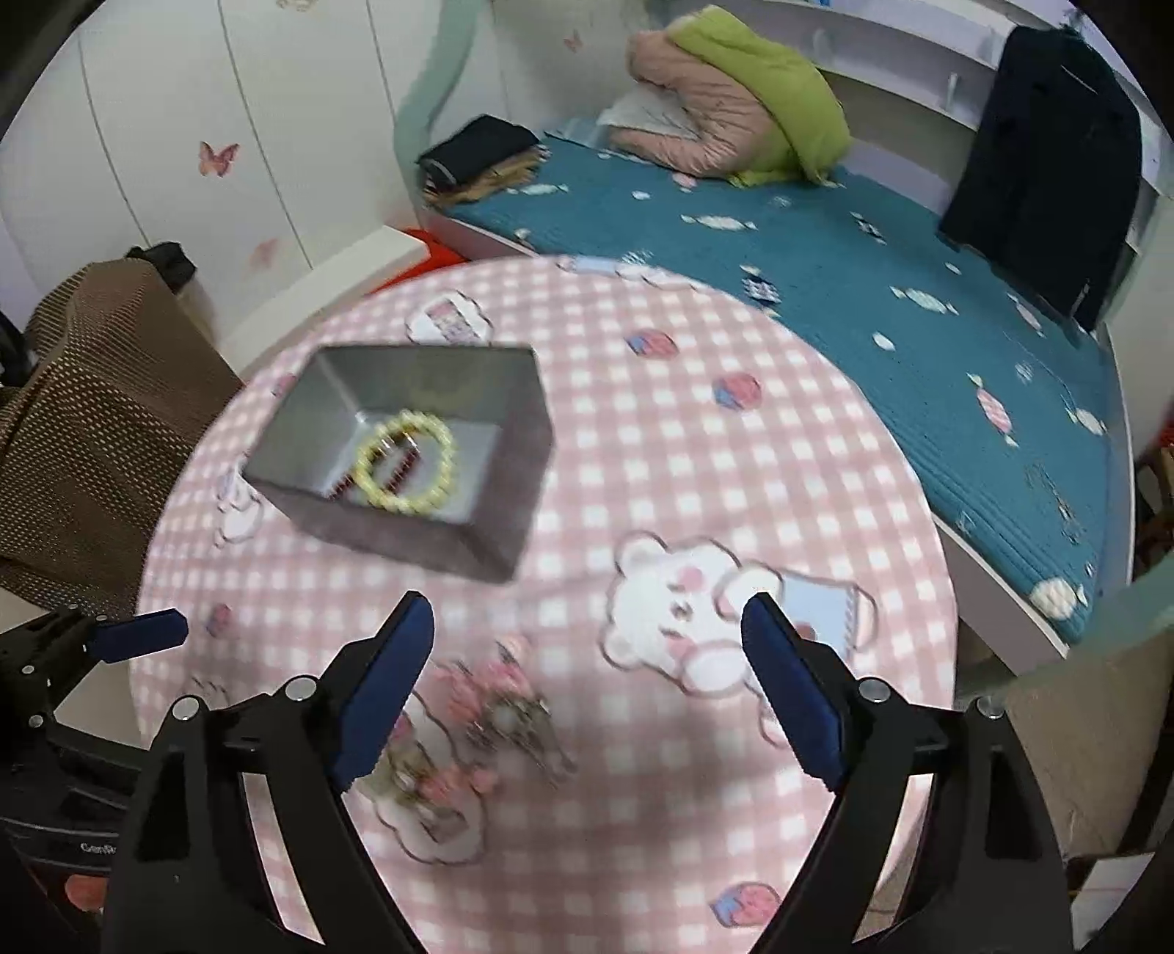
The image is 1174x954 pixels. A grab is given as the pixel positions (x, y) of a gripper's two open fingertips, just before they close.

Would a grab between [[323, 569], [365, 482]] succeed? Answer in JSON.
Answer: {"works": true}

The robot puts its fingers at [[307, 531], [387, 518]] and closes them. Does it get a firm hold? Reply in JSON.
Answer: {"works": false, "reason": "finger_hits_object"}

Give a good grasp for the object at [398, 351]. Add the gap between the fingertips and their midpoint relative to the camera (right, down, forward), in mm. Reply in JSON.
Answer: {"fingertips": [[468, 493], [552, 505]], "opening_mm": 39, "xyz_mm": [-34, 10, 196]}

